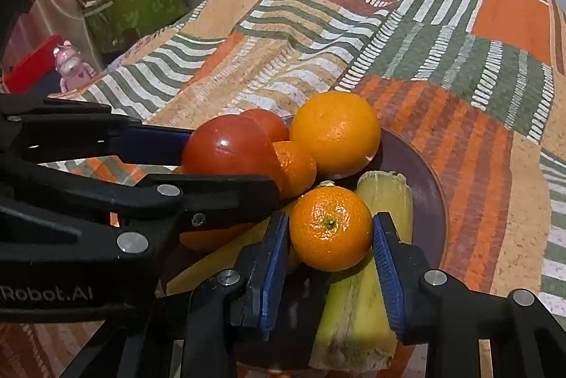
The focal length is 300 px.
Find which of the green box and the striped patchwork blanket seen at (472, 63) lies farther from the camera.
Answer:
green box
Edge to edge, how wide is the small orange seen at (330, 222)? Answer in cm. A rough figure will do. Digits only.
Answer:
3
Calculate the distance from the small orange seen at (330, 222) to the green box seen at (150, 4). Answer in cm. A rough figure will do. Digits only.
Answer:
154
